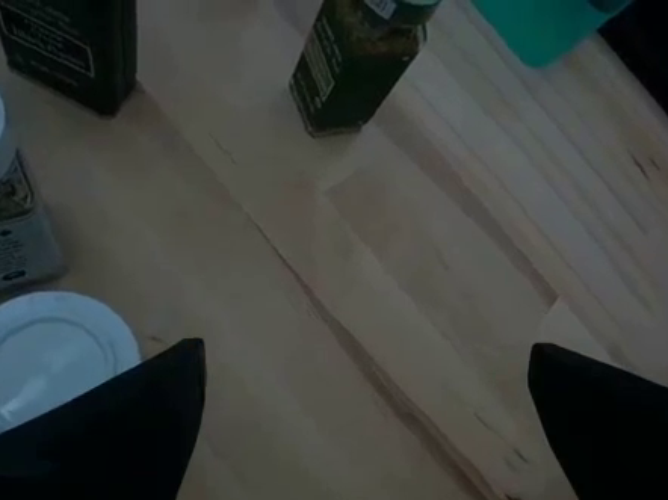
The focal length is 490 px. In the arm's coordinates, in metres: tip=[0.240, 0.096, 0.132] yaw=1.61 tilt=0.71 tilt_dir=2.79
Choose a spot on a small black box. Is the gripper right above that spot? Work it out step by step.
Small black box: at (70, 38)
Spot straight below the gripper: (257, 391)
Error right in the picture ≈ -0.098 m
Error up in the picture ≈ 0.148 m
Picture right, in the arm's axes = (cos(yaw), sin(yaw)) = (cos(1.61), sin(1.61)) = (-0.039, 0.999)
Picture up, in the arm's axes = (-sin(yaw), cos(yaw)) = (-0.999, -0.039)
Move = error right · picture right + error up · picture up = -0.098 · (-0.039, 0.999) + 0.148 · (-0.999, -0.039) = (-0.144, -0.104) m
Target = tip + move = (0.240, 0.096) + (-0.144, -0.104) = (0.096, -0.008) m
Distance to move = √((-0.144)² + (-0.104)²) = 0.178 m
Lined up (within 0.02 m)? 0.178 ≥ 0.02, so no
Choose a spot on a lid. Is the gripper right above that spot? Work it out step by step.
Lid: at (46, 348)
Spot straight below the gripper: (257, 391)
Error right in the picture ≈ -0.074 m
Error up in the picture ≈ 0.004 m
Picture right, in the arm's axes = (cos(yaw), sin(yaw)) = (cos(1.61), sin(1.61)) = (-0.039, 0.999)
Picture up, in the arm's axes = (-sin(yaw), cos(yaw)) = (-0.999, -0.039)
Move = error right · picture right + error up · picture up = -0.074 · (-0.039, 0.999) + 0.004 · (-0.999, -0.039) = (-0.001, -0.074) m
Target = tip + move = (0.240, 0.096) + (-0.001, -0.074) = (0.239, 0.022) m
Distance to move = √((-0.001)² + (-0.074)²) = 0.074 m
Lined up (within 0.02 m)? 0.074 ≥ 0.02, so no
